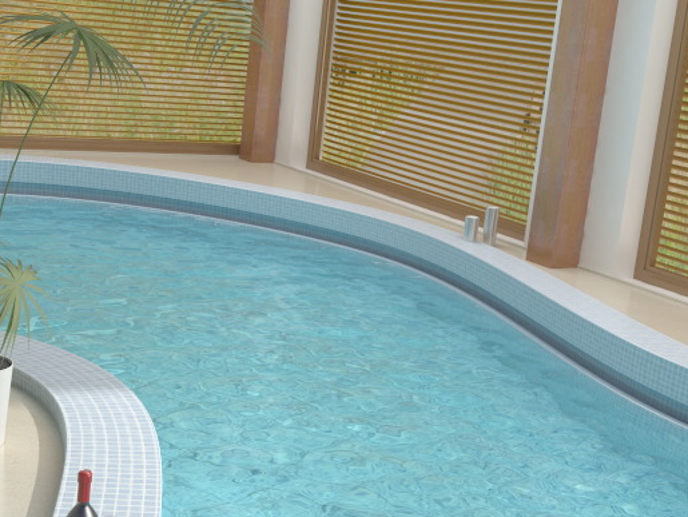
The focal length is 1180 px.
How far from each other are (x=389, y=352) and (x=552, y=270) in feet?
7.42

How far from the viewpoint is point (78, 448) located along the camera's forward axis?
449 centimetres

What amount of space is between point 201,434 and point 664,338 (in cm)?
300

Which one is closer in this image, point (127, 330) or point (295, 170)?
point (127, 330)

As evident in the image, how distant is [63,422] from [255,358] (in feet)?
7.57

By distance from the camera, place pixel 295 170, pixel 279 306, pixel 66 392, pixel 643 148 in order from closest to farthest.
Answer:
pixel 66 392, pixel 279 306, pixel 643 148, pixel 295 170

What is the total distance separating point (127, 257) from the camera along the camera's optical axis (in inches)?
362

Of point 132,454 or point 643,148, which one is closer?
point 132,454

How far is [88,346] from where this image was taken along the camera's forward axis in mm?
6861

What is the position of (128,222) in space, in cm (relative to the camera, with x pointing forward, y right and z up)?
(1054, -191, 32)

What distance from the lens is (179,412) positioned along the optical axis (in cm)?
596

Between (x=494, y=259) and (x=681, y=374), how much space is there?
256 cm

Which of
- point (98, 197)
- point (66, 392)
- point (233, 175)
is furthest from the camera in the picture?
point (233, 175)

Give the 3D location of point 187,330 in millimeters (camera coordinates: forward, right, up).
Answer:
(7396, -973, -449)

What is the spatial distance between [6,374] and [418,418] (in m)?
2.42

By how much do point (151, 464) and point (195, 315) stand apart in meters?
3.37

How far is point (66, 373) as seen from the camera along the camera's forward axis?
5.32 m

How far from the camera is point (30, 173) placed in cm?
1118

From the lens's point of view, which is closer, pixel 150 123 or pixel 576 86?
pixel 576 86

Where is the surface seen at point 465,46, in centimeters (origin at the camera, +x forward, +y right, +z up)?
(1129, 116, 203)

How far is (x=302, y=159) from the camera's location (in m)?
13.3

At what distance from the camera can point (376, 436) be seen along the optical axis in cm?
592

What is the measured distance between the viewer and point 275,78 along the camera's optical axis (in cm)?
1320
